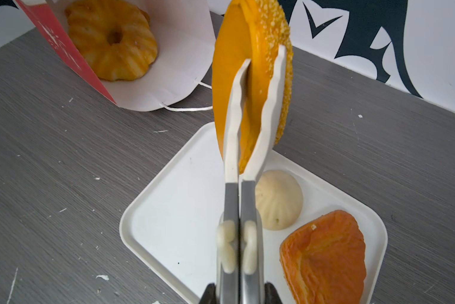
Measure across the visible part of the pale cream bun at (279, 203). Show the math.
Actual size: about 7.3 cm
Edge pixels: (278, 170), (280, 229)
Size in pixels = sqrt((280 - 278)^2 + (229 - 170)^2) = 59 px
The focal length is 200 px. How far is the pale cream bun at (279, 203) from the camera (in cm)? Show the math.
Depth = focal length * actual size / size in pixels = 200 * 7.3 / 59 = 24.7 cm
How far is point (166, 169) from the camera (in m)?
0.30
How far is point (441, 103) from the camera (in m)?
0.41
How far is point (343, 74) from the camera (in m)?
0.41
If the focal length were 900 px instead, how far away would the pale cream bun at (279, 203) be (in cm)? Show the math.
Depth = focal length * actual size / size in pixels = 900 * 7.3 / 59 = 111.4 cm
